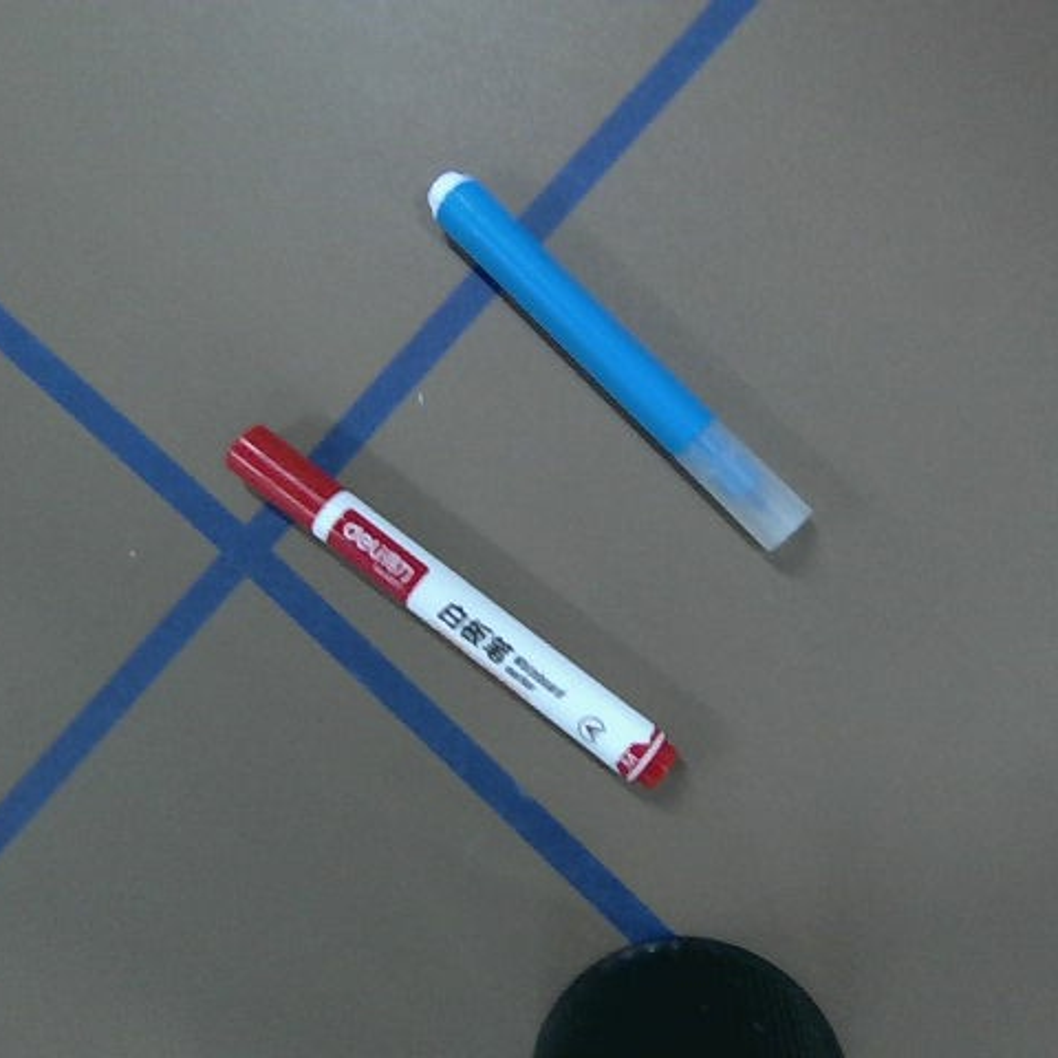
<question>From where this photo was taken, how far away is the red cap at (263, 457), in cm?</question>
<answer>about 27.2 cm</answer>
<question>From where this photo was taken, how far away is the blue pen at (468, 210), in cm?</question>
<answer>about 26.8 cm</answer>
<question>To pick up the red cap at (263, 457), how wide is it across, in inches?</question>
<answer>about 0.6 in</answer>
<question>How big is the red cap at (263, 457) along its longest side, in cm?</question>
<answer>about 2.9 cm</answer>
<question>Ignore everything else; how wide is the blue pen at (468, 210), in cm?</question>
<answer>about 1.5 cm</answer>
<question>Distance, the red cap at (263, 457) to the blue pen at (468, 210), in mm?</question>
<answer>about 85 mm</answer>
